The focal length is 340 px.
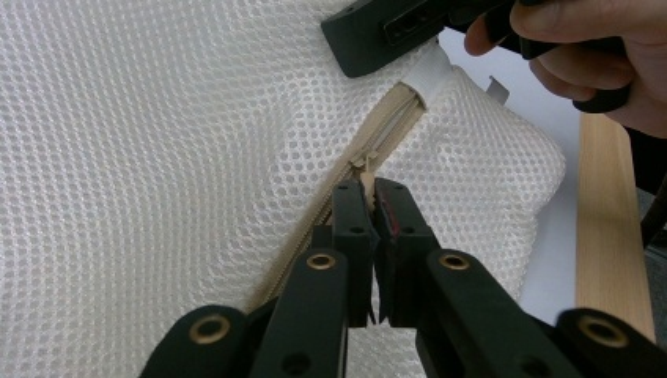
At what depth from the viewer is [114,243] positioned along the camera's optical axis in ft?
0.42

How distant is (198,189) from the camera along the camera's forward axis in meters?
0.14

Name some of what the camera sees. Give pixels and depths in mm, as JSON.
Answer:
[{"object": "zipper", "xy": [386, 131], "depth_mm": 143}]

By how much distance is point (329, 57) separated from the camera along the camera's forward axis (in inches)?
5.77

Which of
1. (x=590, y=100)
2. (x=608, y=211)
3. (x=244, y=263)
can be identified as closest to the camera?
(x=244, y=263)

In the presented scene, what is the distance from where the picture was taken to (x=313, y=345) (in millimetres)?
50

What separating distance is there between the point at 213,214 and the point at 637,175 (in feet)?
1.25

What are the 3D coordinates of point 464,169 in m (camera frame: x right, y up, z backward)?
(0.055, 0.008, -0.140)

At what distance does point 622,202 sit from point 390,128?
0.821ft

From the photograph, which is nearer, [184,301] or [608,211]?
[184,301]

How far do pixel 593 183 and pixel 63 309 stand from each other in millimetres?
353

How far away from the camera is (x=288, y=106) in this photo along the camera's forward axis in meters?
0.14

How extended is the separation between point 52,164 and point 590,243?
1.054 ft

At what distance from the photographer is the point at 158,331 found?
113mm

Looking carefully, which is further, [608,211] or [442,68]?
[608,211]

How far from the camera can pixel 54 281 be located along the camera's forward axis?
0.12 meters

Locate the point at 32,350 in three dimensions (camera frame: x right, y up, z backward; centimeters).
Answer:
(-9.8, -5.3, -11.1)

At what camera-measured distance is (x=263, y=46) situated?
14.6 centimetres
